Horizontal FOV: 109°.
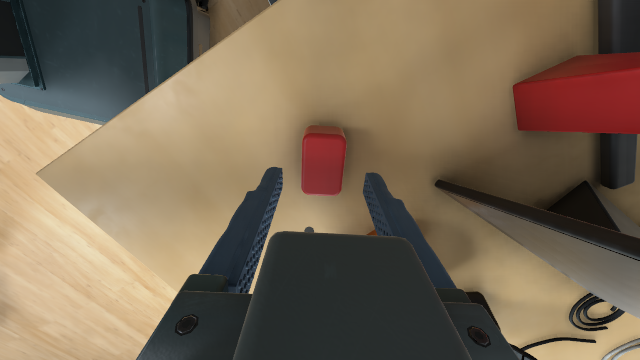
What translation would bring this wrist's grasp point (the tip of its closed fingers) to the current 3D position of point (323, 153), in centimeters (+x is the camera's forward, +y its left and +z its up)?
(1.4, 0.0, 2.1)

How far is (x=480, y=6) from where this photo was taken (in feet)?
0.553

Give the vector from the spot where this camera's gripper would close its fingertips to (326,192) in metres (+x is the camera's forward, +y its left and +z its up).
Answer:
(0.030, -0.003, -0.011)

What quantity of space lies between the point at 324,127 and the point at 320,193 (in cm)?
5.7

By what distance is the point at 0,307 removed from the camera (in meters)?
1.455

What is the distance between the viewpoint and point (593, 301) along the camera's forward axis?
30.8 centimetres

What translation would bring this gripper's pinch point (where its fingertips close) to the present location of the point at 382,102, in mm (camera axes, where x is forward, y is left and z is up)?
(29, -52, 67)

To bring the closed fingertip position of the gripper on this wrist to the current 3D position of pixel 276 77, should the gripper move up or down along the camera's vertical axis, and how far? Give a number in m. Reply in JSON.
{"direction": "up", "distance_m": 0.085}

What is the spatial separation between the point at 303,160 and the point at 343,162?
1.29 inches

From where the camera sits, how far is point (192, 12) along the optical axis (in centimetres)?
63.7

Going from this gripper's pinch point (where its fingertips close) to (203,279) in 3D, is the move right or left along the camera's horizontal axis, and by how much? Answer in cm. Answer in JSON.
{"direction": "left", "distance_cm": 3.9}

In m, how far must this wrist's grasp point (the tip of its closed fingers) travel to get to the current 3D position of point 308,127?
0.056

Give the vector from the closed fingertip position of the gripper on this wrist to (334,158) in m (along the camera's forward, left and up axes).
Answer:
(0.016, -0.009, 0.017)

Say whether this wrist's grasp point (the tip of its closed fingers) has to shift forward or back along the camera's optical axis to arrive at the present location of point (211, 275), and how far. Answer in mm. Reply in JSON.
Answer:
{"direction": "back", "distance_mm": 96}

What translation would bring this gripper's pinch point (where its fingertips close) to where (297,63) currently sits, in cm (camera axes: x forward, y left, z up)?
(1.6, 2.1, 9.4)

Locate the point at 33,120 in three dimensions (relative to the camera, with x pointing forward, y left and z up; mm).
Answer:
(939, 1175, 244)

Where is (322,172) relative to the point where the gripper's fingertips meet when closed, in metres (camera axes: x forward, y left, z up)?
(0.021, 0.001, 0.006)

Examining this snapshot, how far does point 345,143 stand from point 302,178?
0.046m

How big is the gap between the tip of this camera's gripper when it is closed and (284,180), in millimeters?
74

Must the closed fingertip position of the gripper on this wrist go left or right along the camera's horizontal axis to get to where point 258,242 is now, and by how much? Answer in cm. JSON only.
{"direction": "left", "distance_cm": 3.0}
